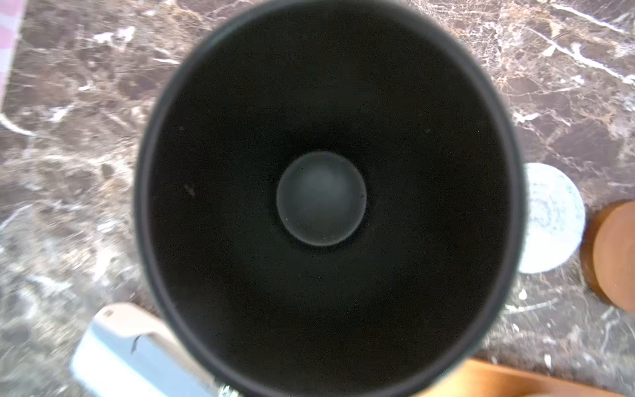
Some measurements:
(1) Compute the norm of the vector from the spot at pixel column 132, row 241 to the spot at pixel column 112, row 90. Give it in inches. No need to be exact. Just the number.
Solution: 6
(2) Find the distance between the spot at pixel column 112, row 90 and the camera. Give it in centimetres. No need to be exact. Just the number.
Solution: 24
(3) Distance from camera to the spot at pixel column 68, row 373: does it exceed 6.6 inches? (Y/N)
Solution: Y
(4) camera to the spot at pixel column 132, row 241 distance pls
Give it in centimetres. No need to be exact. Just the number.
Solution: 24
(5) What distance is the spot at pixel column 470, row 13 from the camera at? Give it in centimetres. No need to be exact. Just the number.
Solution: 24
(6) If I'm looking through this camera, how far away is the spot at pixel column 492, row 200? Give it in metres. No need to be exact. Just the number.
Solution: 0.05
